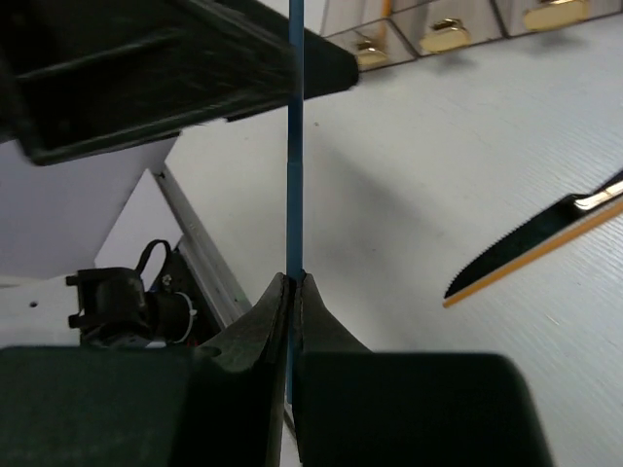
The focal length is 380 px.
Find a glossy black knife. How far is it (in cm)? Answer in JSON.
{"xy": [574, 214], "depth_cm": 26.5}
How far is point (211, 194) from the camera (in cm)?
54.4
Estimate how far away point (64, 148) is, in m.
0.11
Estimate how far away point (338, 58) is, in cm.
17.4
